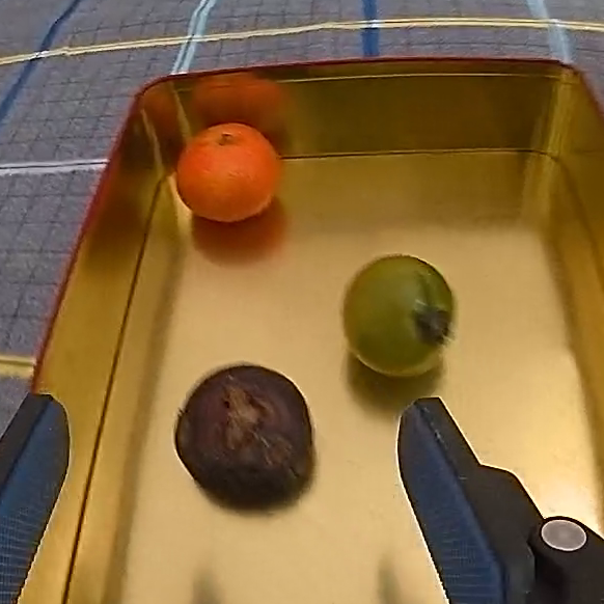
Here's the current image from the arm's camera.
Query: Is the green fruit at <399, 316> more than 50 mm wide, edge to edge? Reply YES or NO.
Result: NO.
Query: Does the dark brown fruit at <244, 434> or the gold tin tray sit farther from the camera? Answer in a sentence.
Result: Of the pair the dark brown fruit at <244, 434> and the gold tin tray, the one farther out is the gold tin tray.
Query: How far is the dark brown fruit at <244, 434> away from the gold tin tray at <589, 200>? Answer in a sentence.
Result: The distance from the dark brown fruit at <244, 434> to the gold tin tray is 153 mm.
